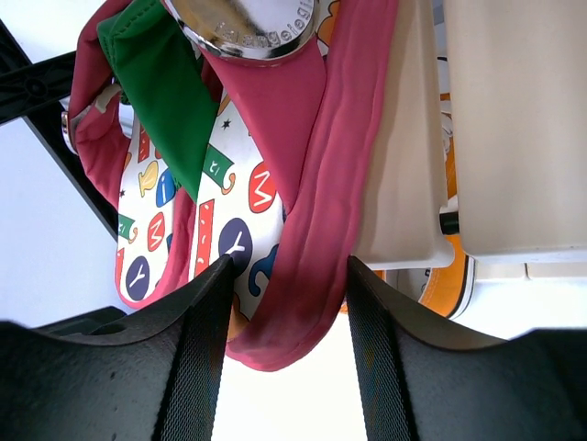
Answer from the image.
does pixel (531, 96) sit closer to the lens than pixel (115, 184) does
yes
What's the distance from my viewpoint to pixel (496, 244)?
That's 12.4 cm.
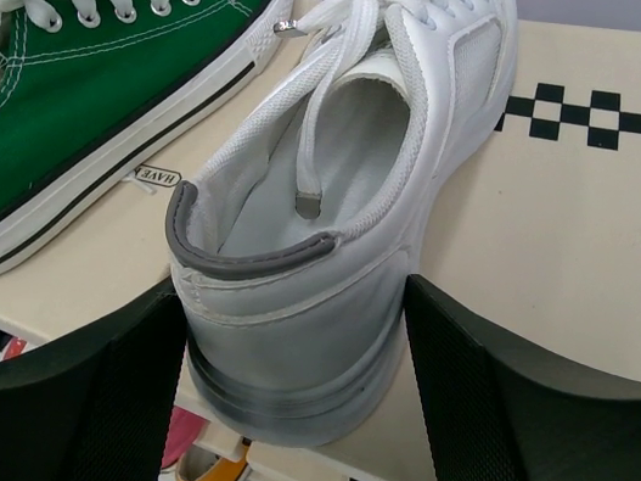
does pixel (464, 211) sit closer to the lens than pixel (308, 330) does
no
What's the distance from my viewpoint to pixel (375, 0)?
That's 13.8 cm.
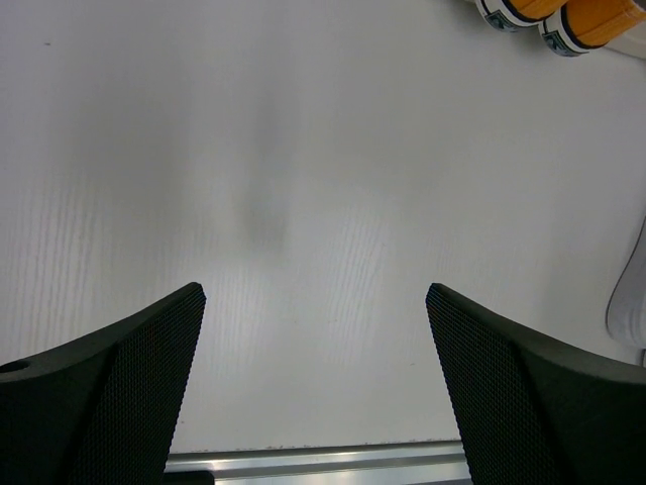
does pixel (259, 364) sit closer to the lens than pixel (537, 359) does
no
What's the distance from my viewpoint to pixel (302, 176)?
That's 31.2 cm.
